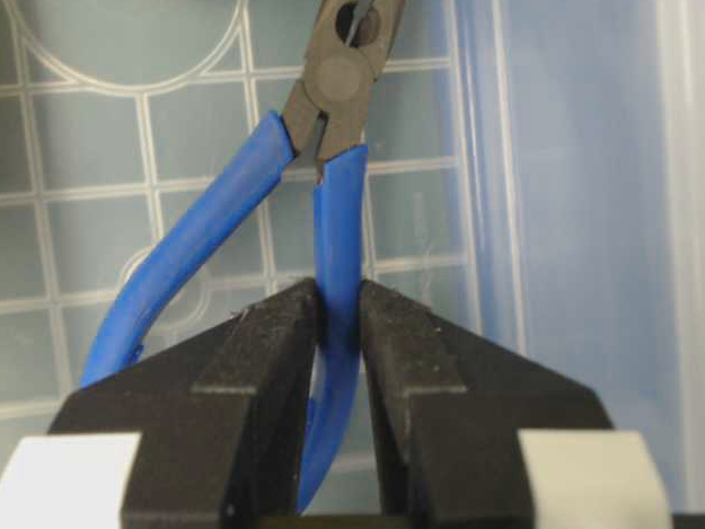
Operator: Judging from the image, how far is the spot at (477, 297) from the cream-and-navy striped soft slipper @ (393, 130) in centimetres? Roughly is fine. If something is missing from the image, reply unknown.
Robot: unknown
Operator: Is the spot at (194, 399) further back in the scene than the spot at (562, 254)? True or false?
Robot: False.
